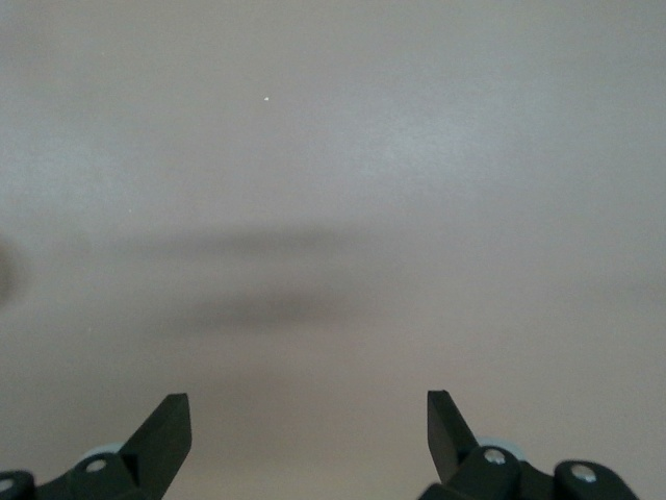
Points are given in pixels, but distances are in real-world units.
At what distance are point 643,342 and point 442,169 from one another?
34.9cm

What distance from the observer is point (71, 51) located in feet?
1.66

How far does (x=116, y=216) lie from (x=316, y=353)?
1.072 feet

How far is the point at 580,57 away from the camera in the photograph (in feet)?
1.56

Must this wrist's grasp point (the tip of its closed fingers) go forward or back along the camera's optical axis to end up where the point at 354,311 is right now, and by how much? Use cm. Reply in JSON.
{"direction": "forward", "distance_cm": 37.3}

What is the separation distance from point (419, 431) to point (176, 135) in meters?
0.51

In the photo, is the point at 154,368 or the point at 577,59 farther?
the point at 154,368

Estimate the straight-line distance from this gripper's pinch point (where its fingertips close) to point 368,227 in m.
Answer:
0.37

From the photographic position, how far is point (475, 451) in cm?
10.8

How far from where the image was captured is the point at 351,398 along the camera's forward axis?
55.4 cm

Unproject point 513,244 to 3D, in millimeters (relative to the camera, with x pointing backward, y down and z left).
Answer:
(-514, -9, -228)

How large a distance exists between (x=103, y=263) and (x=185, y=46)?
0.30 meters

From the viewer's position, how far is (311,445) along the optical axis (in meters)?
0.57

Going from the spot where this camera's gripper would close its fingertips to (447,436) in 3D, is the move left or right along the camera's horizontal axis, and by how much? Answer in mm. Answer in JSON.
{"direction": "right", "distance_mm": 44}

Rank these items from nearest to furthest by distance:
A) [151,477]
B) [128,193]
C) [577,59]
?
[151,477] < [577,59] < [128,193]

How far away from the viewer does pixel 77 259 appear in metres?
0.55

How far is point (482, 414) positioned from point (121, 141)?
1.981 feet

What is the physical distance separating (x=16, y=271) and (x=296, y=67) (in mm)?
474

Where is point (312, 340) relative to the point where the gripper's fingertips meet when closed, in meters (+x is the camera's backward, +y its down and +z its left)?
(-0.382, 0.060, 0.020)

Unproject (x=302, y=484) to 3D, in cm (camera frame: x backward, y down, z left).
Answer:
(-57.8, 33.7, 4.8)

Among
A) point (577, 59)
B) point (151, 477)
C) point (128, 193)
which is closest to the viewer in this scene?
point (151, 477)

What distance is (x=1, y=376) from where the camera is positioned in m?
0.58

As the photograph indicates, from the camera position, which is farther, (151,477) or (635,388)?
(635,388)

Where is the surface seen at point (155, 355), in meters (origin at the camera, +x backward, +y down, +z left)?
(-0.561, 0.146, 0.252)

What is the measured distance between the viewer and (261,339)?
550mm

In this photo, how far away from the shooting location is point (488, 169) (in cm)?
50.1

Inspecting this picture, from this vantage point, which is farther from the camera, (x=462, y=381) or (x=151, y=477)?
(x=462, y=381)
